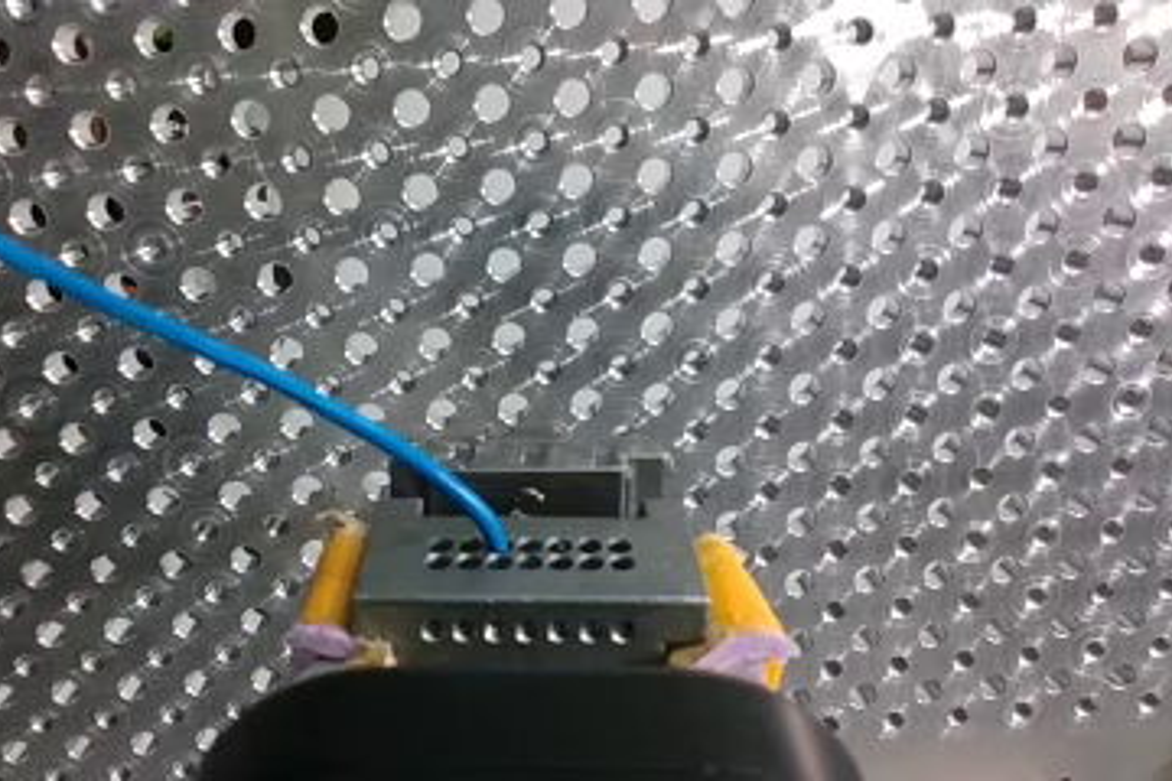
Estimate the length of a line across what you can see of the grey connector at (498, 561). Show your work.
Real size ≈ 4.5 cm
Edges: (362, 561), (695, 561)
Size in pixels = 695 - 362 = 333 px
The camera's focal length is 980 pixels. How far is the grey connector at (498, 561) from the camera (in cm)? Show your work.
Distance = focal length · real size / size in pixels = 980 · 4.5 / 333 = 13.2 cm
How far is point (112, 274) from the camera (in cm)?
25.7
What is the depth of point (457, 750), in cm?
8.1
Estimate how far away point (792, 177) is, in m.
0.251
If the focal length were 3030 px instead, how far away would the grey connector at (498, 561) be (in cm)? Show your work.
Distance = focal length · real size / size in pixels = 3030 · 4.5 / 333 = 40.9 cm
